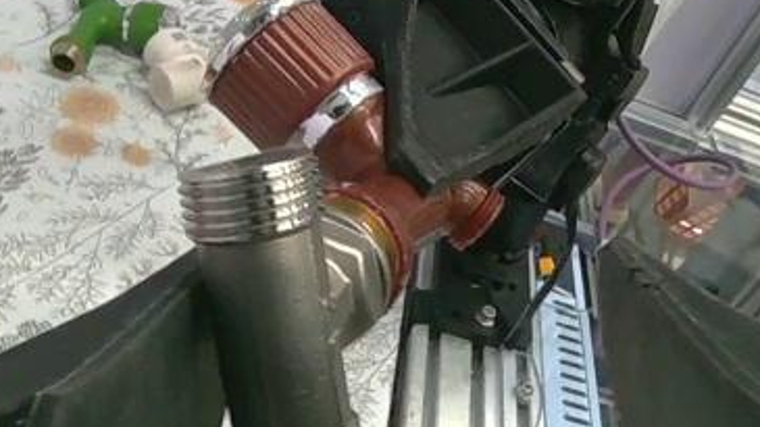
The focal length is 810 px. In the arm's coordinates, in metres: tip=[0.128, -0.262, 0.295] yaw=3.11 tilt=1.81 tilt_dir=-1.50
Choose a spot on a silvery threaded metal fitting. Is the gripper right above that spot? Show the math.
Silvery threaded metal fitting: pixel (252, 209)
Where the gripper would land: (391, 304)
Offset right in the image ~ -0.032 m
Offset up in the image ~ -0.027 m, after correcting for the viewing angle (in raw pixels, the point is above the landing spot)
Image right, in the arm's axes = (cos(yaw), sin(yaw)) = (cos(3.11), sin(3.11)) = (-1.000, 0.032)
Image up, in the arm's axes = (-sin(yaw), cos(yaw)) = (-0.032, -1.000)
Move = offset right * image right + offset up * image up = -0.032 * (-1.000, 0.032) + (-0.027) * (-0.032, -1.000) = (0.033, 0.026) m
Goal = tip + move = (0.128, -0.262) + (0.033, 0.026) = (0.161, -0.236) m
Length of the move = sqrt(0.033**2 + 0.026**2) = 0.042 m
Lined up (within 0.02 m)? 0.042 >= 0.02, so no
